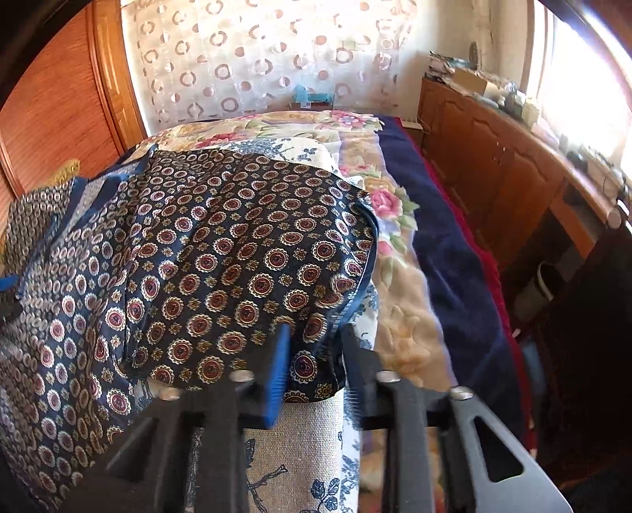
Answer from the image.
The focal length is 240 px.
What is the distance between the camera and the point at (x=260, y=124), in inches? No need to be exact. 40 in.
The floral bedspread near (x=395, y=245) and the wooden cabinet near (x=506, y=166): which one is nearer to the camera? The floral bedspread.
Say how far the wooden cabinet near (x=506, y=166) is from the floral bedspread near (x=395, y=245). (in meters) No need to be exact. 0.86 m.
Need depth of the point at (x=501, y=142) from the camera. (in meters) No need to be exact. 0.79 m.
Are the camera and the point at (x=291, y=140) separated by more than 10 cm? Yes.
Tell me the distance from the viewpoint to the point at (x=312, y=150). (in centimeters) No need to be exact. 29 cm.
